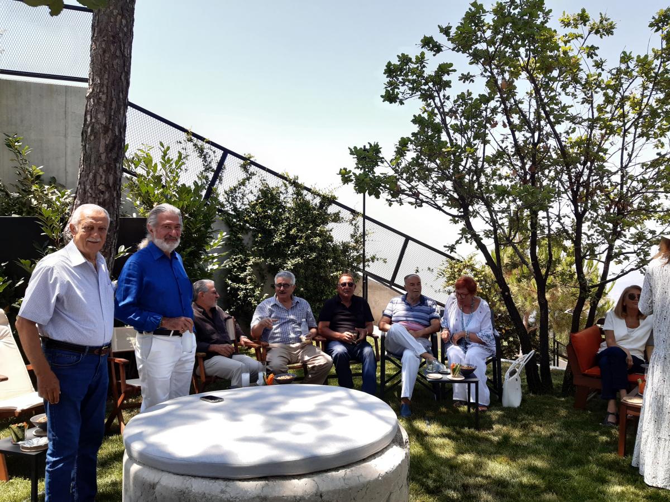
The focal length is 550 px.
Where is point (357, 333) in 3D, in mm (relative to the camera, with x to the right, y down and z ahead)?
(226, 829, 5492)

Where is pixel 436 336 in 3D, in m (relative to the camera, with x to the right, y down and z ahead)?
(1.07, 0.90, 5.78)

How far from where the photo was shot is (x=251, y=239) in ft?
27.4

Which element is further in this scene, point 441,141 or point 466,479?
point 441,141

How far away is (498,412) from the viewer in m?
5.03

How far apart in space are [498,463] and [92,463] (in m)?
2.60

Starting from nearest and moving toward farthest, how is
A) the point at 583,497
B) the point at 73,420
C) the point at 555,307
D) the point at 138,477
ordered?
the point at 138,477 → the point at 73,420 → the point at 583,497 → the point at 555,307

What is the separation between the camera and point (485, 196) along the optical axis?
552cm

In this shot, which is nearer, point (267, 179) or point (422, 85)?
point (422, 85)

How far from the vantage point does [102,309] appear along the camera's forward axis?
2.77 m

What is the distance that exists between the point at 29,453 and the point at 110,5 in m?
3.54

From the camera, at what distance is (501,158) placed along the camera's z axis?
566cm

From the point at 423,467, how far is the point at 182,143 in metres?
5.88

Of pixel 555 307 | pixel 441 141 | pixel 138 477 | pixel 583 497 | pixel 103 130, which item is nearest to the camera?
pixel 138 477

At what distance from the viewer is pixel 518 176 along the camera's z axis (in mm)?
5898

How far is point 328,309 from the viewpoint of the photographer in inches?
223

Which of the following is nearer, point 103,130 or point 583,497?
point 583,497

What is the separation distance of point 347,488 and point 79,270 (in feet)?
5.50

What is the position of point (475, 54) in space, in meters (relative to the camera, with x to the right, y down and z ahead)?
(1.40, -1.96, 5.47)

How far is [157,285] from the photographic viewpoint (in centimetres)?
349

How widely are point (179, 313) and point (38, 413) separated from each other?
60.6 inches

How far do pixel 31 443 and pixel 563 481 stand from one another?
3194 millimetres

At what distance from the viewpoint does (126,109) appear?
15.5 ft
